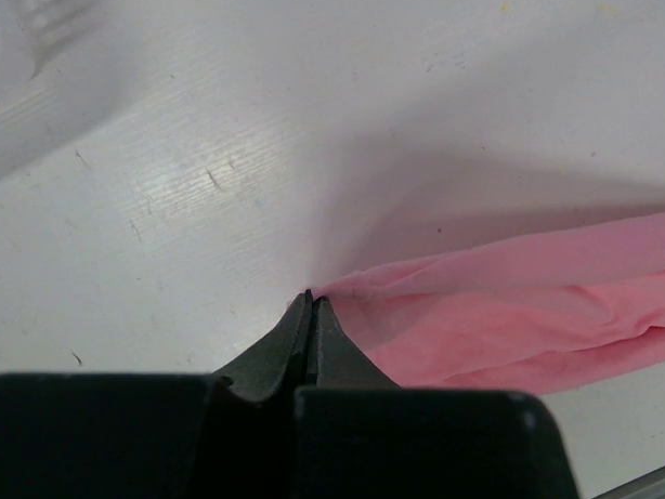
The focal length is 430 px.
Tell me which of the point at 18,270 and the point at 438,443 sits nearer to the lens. The point at 438,443
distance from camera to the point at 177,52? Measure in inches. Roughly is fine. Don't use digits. Eleven inches
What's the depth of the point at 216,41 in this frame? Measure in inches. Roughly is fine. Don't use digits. Eleven inches
